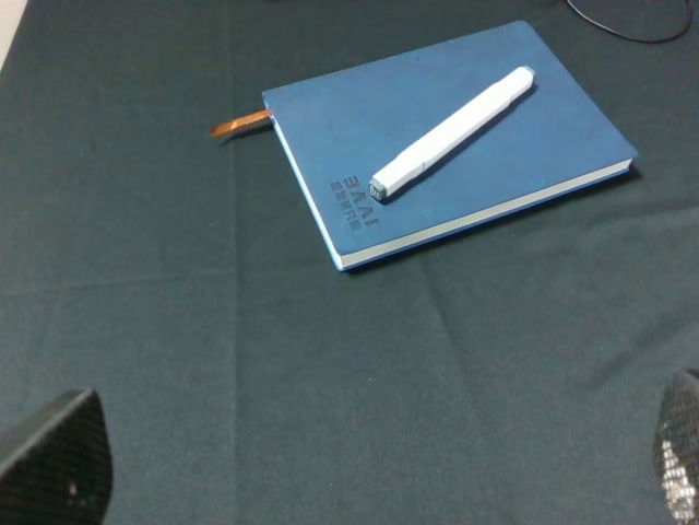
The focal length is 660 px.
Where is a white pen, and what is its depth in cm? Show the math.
Position in the image: (451, 132)
Opposite edges: (443, 120), (460, 143)
Size in the image = √((460 - 443)² + (143 - 120)²) = 29 px
True size ≈ 1.9 cm
Distance = focal length × true size / size in the image = 660 × 1.9 / 29 = 43.2 cm
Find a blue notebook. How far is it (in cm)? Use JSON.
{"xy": [568, 125], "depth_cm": 44.1}
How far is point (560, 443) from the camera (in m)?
0.341
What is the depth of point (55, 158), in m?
0.455
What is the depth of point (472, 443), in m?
0.341
